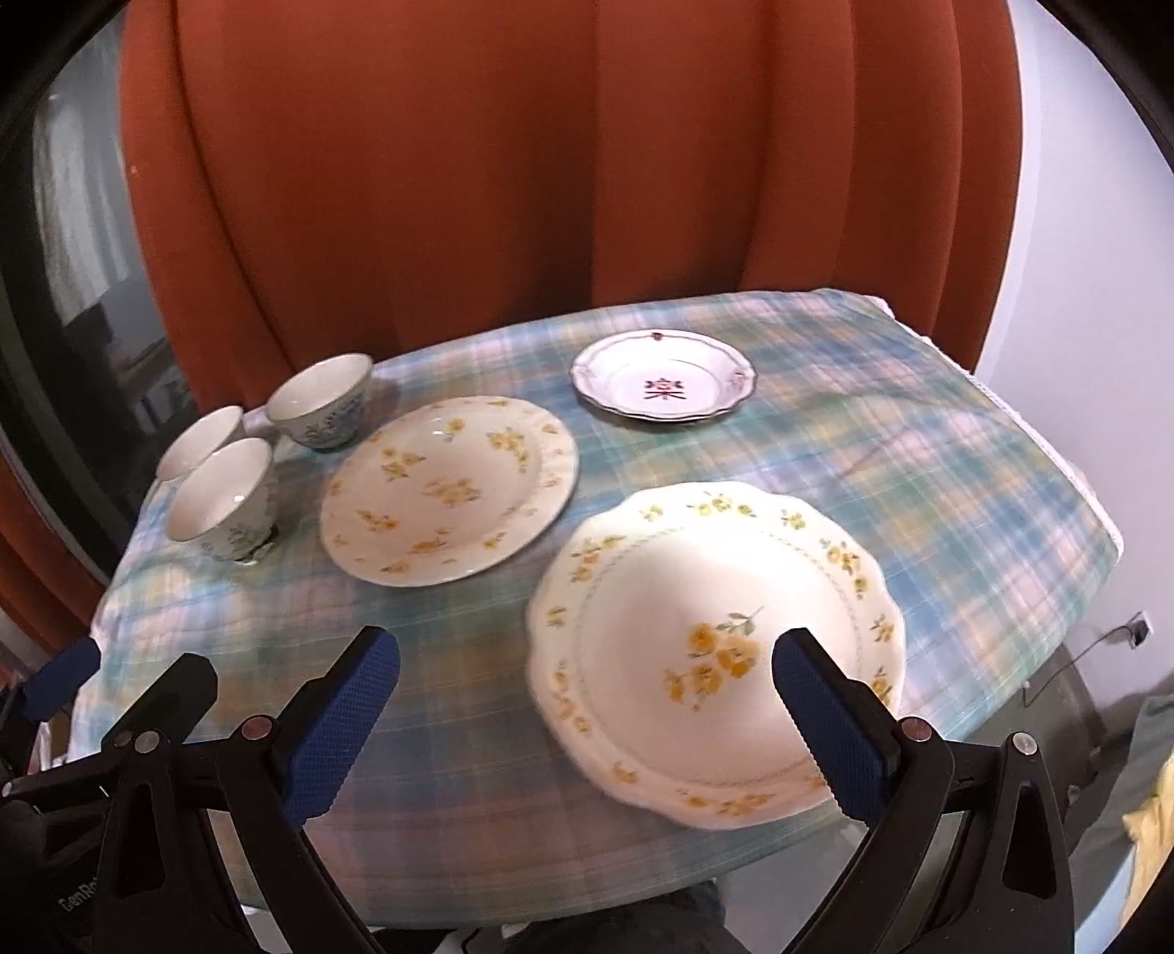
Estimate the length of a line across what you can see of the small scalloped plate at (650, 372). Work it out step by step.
Real size ≈ 17.0 cm
Opposite edges: (571, 371), (754, 379)
Size in the image = √((754 − 571)² + (379 − 371)²) = 183 px
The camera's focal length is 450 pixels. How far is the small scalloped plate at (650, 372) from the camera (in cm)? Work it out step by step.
Depth = focal length × real size / size in the image = 450 × 17.0 / 183 = 41.8 cm
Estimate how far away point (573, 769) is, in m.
0.20
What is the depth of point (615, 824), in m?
0.18
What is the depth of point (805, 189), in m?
0.46
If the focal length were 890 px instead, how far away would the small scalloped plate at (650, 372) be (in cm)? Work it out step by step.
Depth = focal length × real size / size in the image = 890 × 17.0 / 183 = 82.7 cm
